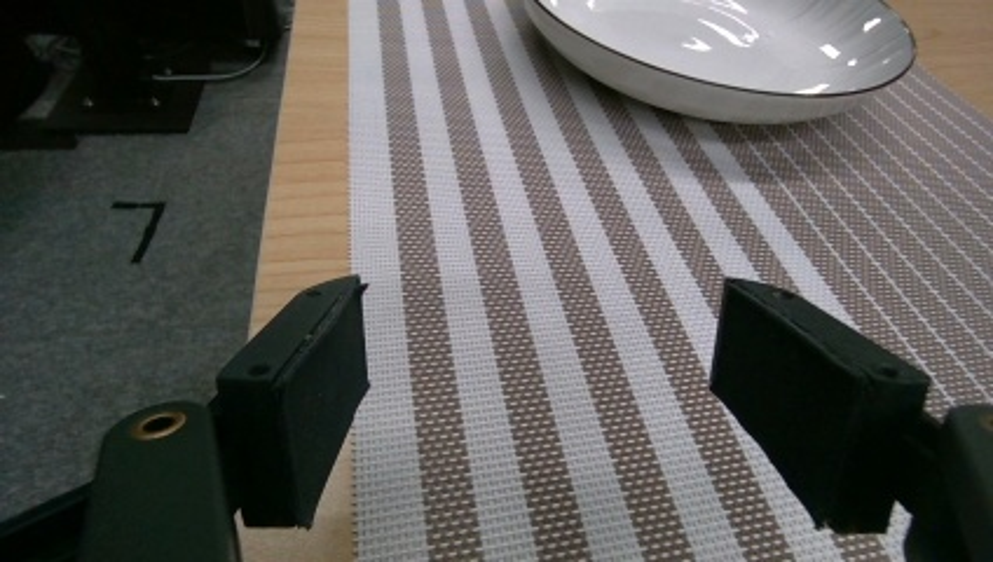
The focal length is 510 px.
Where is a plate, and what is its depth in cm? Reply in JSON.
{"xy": [738, 62], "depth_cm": 25.5}
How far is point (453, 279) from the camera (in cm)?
15.1
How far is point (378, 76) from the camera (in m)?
0.214
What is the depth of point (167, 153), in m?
1.109
